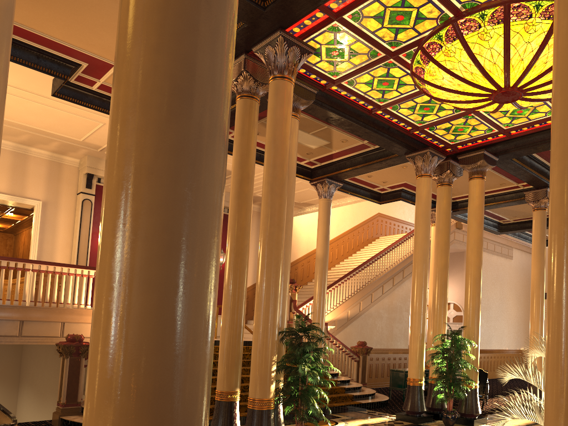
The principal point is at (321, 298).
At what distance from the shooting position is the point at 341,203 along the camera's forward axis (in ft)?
54.0

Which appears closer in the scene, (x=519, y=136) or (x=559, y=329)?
(x=559, y=329)

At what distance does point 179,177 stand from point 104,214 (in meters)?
0.24

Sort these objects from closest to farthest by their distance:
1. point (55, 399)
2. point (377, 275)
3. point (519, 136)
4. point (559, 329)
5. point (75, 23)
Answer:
point (559, 329) < point (75, 23) < point (519, 136) < point (55, 399) < point (377, 275)

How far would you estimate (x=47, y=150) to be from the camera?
12.8 m

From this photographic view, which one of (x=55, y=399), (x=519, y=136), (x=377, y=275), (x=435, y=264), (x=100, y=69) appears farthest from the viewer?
(x=377, y=275)

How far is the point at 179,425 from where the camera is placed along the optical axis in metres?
1.32

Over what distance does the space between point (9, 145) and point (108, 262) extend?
1379 centimetres

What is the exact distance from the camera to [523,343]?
24.4 meters

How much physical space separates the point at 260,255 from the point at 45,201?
30.4ft

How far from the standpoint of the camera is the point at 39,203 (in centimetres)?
1269

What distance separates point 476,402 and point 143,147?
33.0 feet

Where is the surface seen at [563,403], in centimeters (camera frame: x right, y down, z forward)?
(184, 79, 365)

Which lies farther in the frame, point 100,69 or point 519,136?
point 519,136

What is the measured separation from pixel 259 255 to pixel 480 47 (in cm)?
415

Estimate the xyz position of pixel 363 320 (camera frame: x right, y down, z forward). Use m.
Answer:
(1.39, 0.73, 15.99)

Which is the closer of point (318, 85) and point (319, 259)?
point (318, 85)

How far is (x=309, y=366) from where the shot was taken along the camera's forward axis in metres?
7.06

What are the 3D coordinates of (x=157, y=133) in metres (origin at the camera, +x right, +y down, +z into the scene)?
(-0.45, -0.45, 1.32)

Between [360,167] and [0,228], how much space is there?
489 inches

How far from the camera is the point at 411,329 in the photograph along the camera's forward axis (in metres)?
10.5

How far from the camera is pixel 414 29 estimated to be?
6.86 meters

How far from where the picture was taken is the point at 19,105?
1016cm
